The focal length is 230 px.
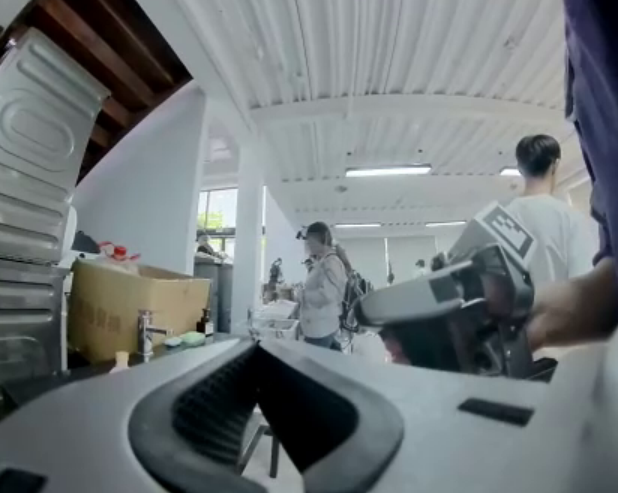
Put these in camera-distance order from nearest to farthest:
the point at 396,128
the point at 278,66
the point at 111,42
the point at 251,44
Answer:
1. the point at 111,42
2. the point at 251,44
3. the point at 278,66
4. the point at 396,128

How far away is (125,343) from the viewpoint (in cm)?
69.8

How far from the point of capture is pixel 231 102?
1.69 metres

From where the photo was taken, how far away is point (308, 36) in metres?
1.37

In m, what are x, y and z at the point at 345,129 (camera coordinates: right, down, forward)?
(0.504, -1.450, 2.663)

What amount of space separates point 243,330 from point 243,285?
636mm

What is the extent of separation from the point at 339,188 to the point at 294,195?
125.4 cm

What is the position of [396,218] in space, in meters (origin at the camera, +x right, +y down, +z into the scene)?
(1.939, -0.606, 4.956)

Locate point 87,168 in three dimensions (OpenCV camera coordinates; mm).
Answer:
(-1992, -715, 1372)

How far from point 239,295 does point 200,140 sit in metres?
1.51

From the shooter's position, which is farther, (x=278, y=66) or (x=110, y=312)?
(x=278, y=66)

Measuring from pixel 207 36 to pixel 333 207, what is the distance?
4324 millimetres

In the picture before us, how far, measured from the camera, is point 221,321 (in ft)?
6.87

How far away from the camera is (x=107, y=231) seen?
1.42 m

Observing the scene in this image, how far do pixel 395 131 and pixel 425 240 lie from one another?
3.47m

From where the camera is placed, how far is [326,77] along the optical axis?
5.969 feet

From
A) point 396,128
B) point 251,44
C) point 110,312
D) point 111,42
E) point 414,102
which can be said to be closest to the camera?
point 110,312

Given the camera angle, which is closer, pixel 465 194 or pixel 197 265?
pixel 197 265

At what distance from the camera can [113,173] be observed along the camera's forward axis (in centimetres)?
149.6

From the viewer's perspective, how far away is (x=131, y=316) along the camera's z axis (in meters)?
0.72

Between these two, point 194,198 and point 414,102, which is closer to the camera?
point 194,198

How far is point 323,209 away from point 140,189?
4125 millimetres

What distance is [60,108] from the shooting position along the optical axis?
435 millimetres
